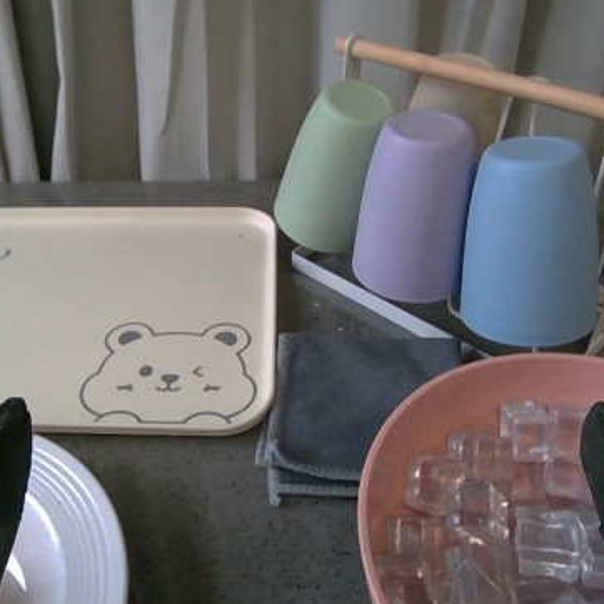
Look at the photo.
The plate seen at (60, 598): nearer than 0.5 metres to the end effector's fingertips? yep
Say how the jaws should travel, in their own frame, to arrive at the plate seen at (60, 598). left by 0.094 metres, then down by 0.205 metres, then forward by 0.106 metres
